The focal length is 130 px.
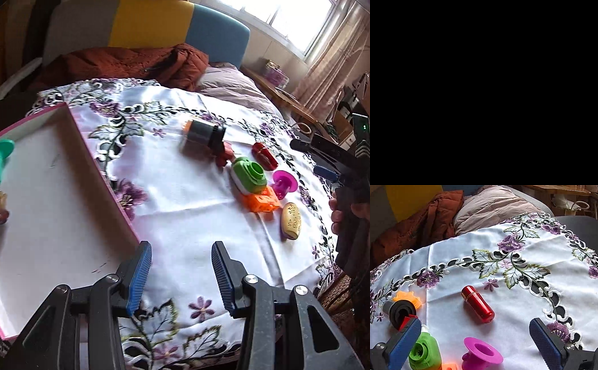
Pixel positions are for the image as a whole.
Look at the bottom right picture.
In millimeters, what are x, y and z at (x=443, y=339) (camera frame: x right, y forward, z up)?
(-65, 186, -101)

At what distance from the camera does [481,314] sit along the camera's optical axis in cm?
18.9

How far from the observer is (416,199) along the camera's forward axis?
64.4cm

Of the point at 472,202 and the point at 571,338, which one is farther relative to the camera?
the point at 472,202

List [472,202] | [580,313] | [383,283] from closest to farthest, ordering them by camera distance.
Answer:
[580,313] < [383,283] < [472,202]

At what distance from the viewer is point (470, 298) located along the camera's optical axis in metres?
0.21

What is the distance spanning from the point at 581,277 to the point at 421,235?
2.036ft

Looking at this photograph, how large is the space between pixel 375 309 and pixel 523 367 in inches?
13.74

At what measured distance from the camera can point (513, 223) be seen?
0.36 metres

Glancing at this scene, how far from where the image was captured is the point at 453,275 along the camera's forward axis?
10.75 inches

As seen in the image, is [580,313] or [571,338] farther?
[580,313]

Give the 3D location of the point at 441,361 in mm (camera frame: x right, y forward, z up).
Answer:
(-58, 148, -118)

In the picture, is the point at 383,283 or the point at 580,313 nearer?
the point at 580,313

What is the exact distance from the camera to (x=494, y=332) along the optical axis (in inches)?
7.30

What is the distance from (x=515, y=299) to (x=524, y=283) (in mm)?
35

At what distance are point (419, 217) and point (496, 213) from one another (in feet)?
1.28

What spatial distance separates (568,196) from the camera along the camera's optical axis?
68.5cm

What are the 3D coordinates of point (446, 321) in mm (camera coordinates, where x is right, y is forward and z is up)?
(-63, 208, -75)

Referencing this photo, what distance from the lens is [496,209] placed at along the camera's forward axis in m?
0.45

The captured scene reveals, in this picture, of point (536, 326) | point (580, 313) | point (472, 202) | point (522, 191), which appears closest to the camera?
point (536, 326)

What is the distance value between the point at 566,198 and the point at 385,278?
113.4 cm

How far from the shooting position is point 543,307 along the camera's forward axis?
195 mm

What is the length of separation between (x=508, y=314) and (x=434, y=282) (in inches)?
6.65
